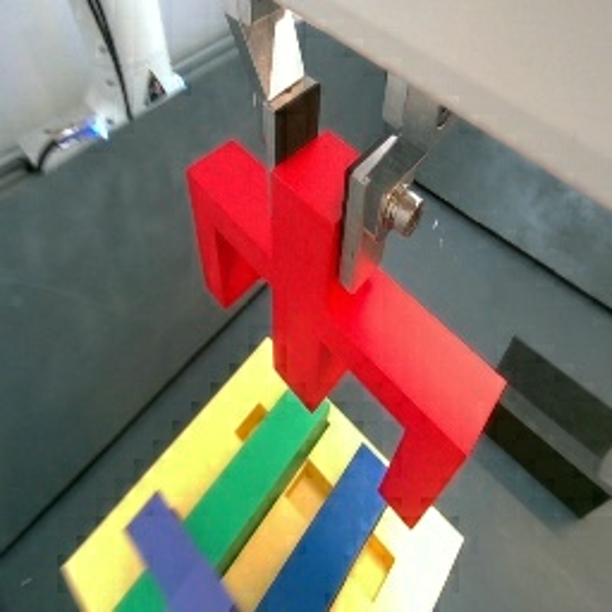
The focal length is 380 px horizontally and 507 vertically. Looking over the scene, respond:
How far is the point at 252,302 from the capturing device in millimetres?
496

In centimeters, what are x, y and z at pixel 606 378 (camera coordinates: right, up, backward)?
(36.4, -6.2, -43.9)

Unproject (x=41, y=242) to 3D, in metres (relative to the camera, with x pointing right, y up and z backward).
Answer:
(-0.247, 0.048, -0.357)

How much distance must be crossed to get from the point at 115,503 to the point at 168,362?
120mm

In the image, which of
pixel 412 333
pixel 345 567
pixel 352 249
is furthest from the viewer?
pixel 345 567

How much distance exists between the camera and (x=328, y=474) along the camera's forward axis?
33.1cm

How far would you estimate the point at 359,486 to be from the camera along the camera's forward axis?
300 mm

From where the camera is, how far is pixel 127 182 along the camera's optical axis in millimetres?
404

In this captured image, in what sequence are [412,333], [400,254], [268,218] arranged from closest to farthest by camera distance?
[412,333] → [268,218] → [400,254]

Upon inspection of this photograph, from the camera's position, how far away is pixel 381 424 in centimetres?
41.1

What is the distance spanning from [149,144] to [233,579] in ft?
1.121

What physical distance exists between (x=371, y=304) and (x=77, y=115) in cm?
69.5

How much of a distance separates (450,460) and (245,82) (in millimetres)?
454

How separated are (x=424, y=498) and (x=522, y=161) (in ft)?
1.686

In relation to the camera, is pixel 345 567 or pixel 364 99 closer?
pixel 345 567

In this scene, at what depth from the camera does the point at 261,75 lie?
123 mm

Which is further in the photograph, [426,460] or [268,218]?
[268,218]

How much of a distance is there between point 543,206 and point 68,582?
65.3 cm

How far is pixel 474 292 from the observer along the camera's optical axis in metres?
0.505

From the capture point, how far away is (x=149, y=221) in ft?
1.366

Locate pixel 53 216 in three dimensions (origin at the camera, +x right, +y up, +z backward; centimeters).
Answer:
(-24.0, 6.8, -36.3)

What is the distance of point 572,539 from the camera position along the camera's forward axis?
354mm

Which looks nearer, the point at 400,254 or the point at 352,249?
the point at 352,249
